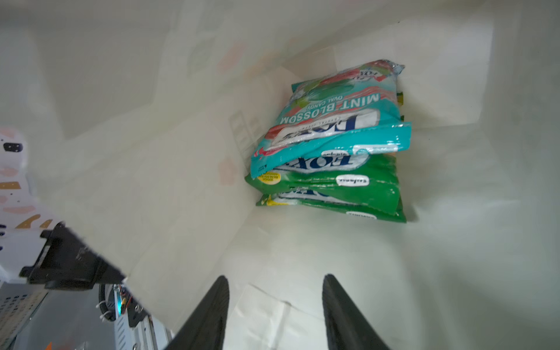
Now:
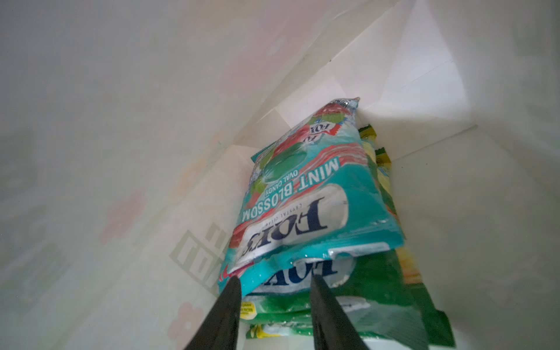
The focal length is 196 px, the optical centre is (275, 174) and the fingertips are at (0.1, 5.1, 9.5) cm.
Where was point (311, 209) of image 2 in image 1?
[350, 119]
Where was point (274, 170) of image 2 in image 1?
[319, 93]
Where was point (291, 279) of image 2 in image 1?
[312, 166]
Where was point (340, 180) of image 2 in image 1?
[377, 106]
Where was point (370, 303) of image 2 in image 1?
[369, 182]
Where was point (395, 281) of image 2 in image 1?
[391, 174]
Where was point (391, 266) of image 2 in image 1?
[390, 166]
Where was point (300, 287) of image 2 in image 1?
[320, 169]
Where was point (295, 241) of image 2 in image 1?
[329, 134]
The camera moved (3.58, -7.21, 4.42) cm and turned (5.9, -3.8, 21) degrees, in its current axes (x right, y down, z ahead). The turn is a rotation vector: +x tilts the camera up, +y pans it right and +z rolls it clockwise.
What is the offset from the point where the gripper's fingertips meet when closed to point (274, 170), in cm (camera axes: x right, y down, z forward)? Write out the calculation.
Same point in image 1: (319, 93)
Lens distortion: small, but non-square pixels can throw off triangulation
Depth by eye ≈ 18.9 cm
Right of the camera = (x - centre x) × depth / focal length = (274 - 275) × 18.9 / 196 = -0.1 cm
Down from the camera = (y - centre y) × depth / focal length = (170 - 174) × 18.9 / 196 = -0.4 cm
Offset = (right, down, depth) - fingertips = (-0.1, -0.4, 18.9) - (0.1, 5.1, 9.5) = (-0.2, -5.5, 9.4) cm
Between the fingers? no
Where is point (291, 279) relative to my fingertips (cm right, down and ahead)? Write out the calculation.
Same point in image 1: (312, 166)
Lens distortion: small
Without the rotation = (312, 166) rotated by (-5.9, 3.8, -21) degrees = (324, 171)
Disparity in y = 171 - 279 = -108 px
Pixels from centre = 171 - 174 = -3 px
Depth = (focal length × move down - pixels from centre × move ahead) / disparity = (196 × (-7.21) - (-3) × 4.42) / (-108) = (-1413.16 - (-13.26)) / (-108) = -1399.9 / (-108) = 13.0 cm
Right of the camera ≈ 1.1 cm
Down from the camera ≈ 6.5 cm
Offset = (right, down, depth) - fingertips = (1.1, 6.5, 13.0) - (0.1, 5.1, 9.5) = (1.0, 1.4, 3.5) cm
Between the fingers? no
